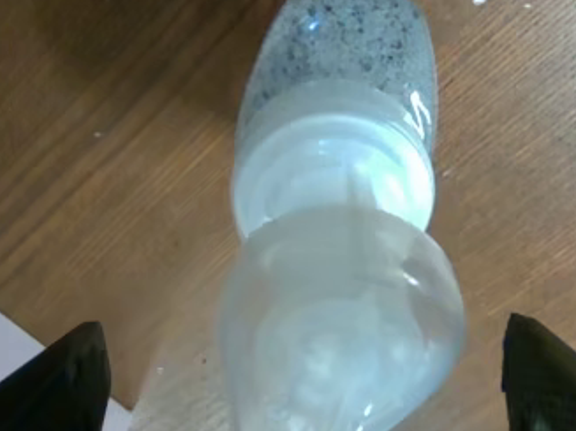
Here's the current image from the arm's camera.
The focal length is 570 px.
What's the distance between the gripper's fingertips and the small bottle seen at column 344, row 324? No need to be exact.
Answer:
About 1 inch.
